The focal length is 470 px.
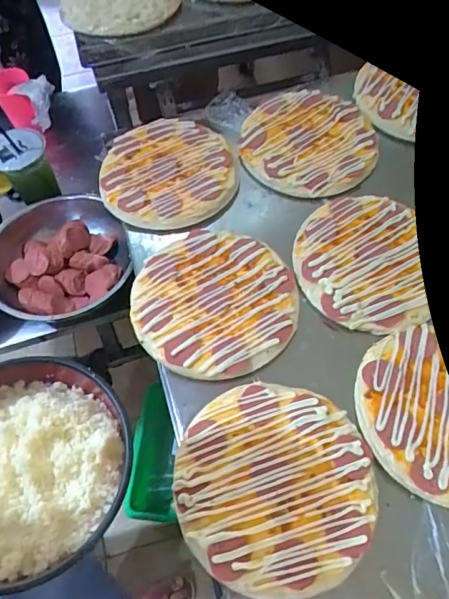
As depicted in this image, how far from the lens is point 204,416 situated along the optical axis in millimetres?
498

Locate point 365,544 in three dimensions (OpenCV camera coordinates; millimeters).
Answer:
(131, 228, 436)

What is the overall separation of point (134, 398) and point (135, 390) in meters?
0.03

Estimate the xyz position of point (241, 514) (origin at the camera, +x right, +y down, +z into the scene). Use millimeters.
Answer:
(16, 207, 451)

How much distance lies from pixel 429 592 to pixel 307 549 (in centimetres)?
12.2

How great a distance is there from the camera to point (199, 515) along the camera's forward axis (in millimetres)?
452

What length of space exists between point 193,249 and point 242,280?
8.0cm

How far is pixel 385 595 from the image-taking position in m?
0.43

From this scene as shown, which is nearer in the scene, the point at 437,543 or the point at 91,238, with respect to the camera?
the point at 437,543

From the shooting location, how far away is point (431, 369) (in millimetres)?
518

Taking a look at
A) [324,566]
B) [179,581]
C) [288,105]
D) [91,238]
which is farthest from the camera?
[179,581]

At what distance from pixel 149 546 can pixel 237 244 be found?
0.83 metres

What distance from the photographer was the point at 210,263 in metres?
0.60

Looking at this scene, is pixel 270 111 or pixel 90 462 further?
pixel 270 111

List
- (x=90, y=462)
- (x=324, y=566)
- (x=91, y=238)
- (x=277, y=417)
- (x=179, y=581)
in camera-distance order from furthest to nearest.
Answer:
1. (x=179, y=581)
2. (x=91, y=238)
3. (x=277, y=417)
4. (x=324, y=566)
5. (x=90, y=462)

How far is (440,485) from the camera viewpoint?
457mm

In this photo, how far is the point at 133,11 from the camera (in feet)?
2.26

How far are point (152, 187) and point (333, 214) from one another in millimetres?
255

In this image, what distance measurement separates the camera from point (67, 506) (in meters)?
0.30

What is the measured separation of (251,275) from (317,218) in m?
0.12

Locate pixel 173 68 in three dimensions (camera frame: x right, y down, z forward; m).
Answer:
(-0.085, -0.379, 0.770)

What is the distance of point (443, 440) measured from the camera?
476 millimetres

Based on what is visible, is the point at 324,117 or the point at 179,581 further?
the point at 179,581
